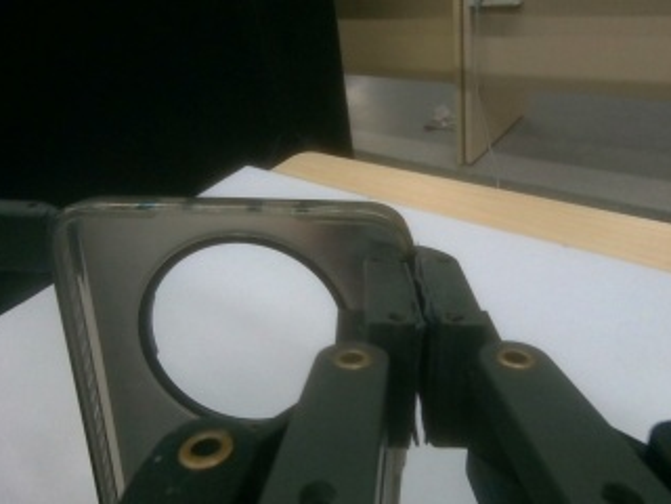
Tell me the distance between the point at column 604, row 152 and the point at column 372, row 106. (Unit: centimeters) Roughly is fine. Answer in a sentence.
The estimated distance from the point at column 372, row 106 to the point at column 604, row 152 is 126 centimeters.
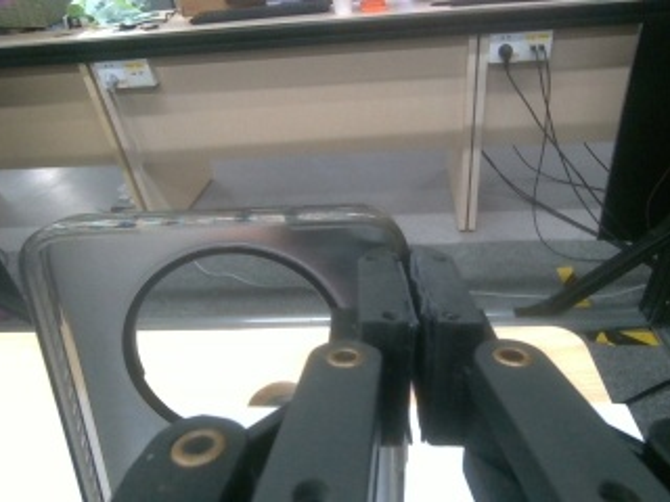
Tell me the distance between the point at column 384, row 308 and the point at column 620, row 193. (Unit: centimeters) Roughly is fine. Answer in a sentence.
The estimated distance from the point at column 620, row 193 to the point at column 384, row 308 is 135 centimeters.
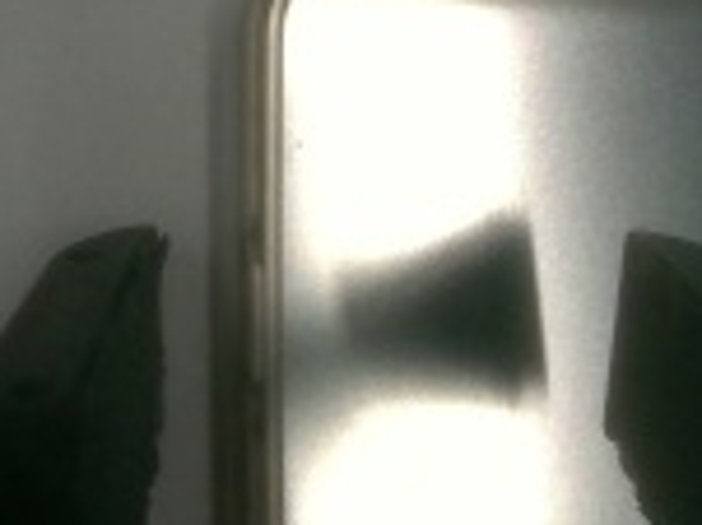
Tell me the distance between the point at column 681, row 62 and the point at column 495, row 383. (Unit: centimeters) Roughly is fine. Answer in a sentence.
The estimated distance from the point at column 495, row 383 to the point at column 681, row 62 is 4 centimeters.
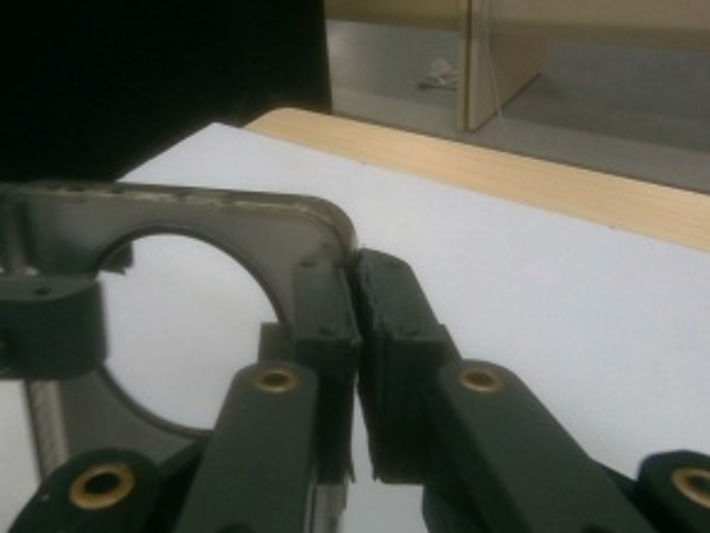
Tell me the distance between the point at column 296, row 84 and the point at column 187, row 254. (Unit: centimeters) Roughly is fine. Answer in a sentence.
The estimated distance from the point at column 187, row 254 to the point at column 296, row 84 is 116 centimeters.
